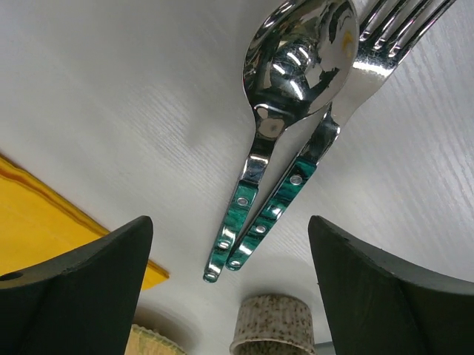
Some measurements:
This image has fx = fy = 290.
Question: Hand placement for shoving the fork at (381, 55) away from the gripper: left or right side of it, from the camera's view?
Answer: left

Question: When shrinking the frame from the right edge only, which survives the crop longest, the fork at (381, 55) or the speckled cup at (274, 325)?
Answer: the speckled cup

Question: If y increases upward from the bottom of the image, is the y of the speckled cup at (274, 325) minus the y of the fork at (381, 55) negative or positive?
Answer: negative

